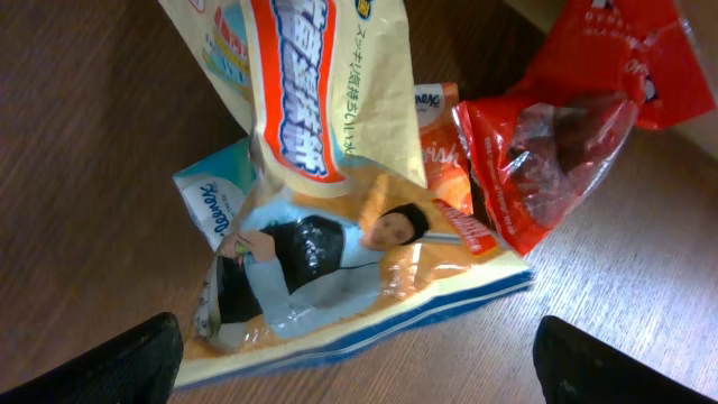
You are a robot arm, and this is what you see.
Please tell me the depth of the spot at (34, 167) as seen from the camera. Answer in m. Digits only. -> 0.181
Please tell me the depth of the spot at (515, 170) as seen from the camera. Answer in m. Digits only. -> 0.199
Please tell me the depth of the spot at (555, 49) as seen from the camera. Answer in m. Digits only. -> 0.216
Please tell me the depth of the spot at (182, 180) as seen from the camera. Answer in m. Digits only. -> 0.185
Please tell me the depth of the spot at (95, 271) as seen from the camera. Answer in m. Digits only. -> 0.186
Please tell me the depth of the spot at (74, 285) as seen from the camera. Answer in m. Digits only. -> 0.184
